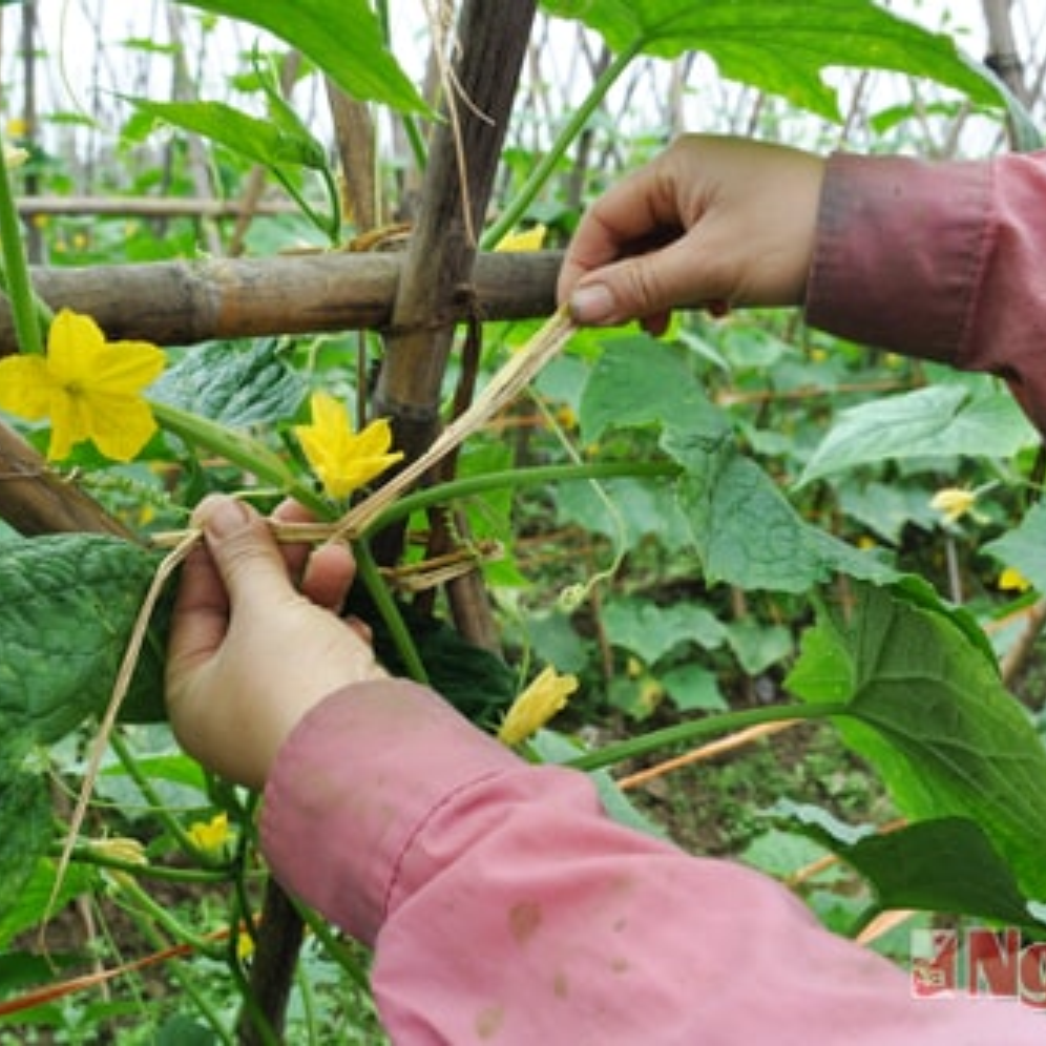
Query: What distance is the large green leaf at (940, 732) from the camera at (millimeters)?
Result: Roughly 1062 mm
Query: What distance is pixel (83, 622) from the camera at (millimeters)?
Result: Roughly 863 mm
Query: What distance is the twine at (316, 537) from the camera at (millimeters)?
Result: Roughly 966 mm
